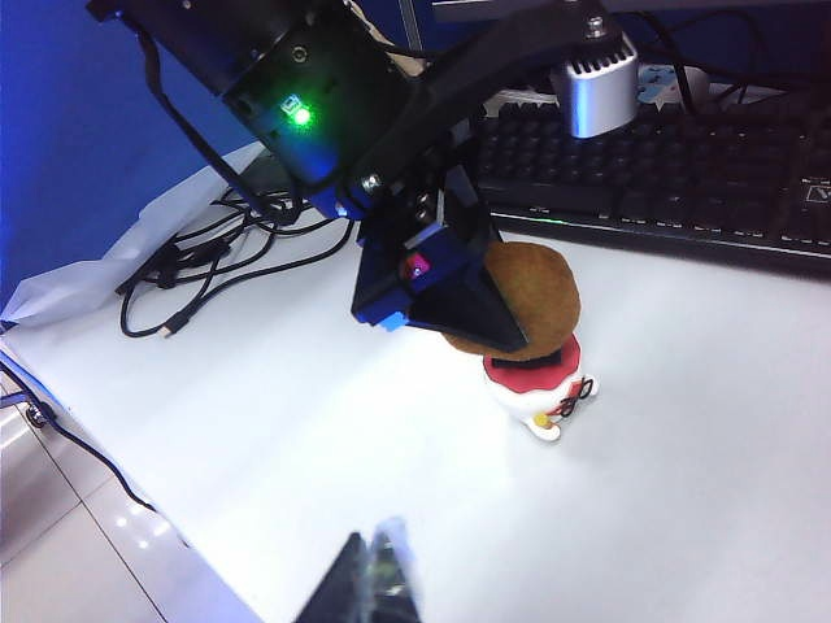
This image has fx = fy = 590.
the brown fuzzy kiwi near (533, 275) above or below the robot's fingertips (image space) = above
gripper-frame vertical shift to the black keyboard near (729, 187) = down: 5.1 cm
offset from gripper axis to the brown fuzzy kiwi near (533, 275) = right: 5.5 cm, down: 4.6 cm
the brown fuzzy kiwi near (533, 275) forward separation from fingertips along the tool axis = 17.7 cm
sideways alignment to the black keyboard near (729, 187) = right: 19.9 cm
